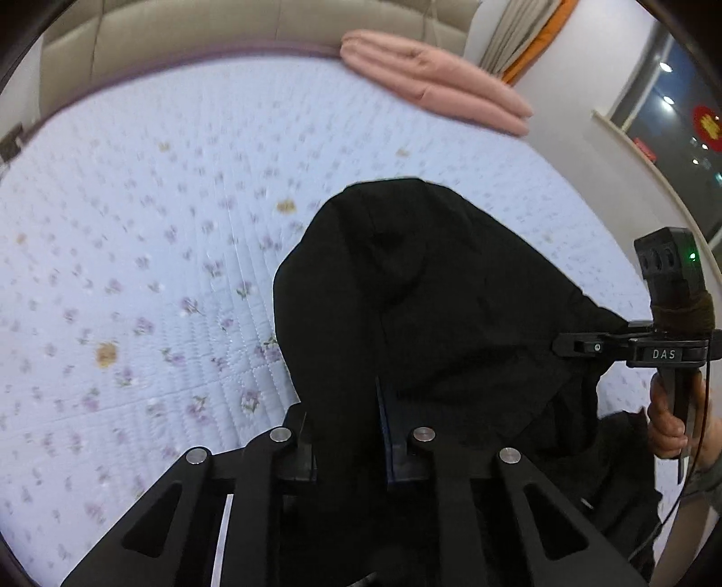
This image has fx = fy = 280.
Question: The spot at (x=425, y=83): more than 200 mm from the lens or not? (yes/no)
Answer: Yes

Question: Okay, the spot at (x=155, y=480) versus the spot at (x=314, y=177): which one's closer to the camera?
Answer: The spot at (x=155, y=480)

Question: Let me know the depth of the spot at (x=307, y=418). Give it in millimetres.
Answer: Approx. 90 mm

Question: Compare the depth of the spot at (x=338, y=130) and the spot at (x=285, y=278); which is closer to the camera?
Answer: The spot at (x=285, y=278)

Question: How far does the spot at (x=344, y=309) sit from the spot at (x=307, y=418)? Give it in millimetres.
Answer: Approx. 57 mm

Question: From where this photo was taken, how far away is the spot at (x=344, y=309)? Give it in millimetres.
Answer: Approx. 132 mm

Question: How much distance lies between the spot at (x=285, y=278) and the spot at (x=425, y=83), point to point? Give it in millimetres.
Answer: Approx. 739 mm

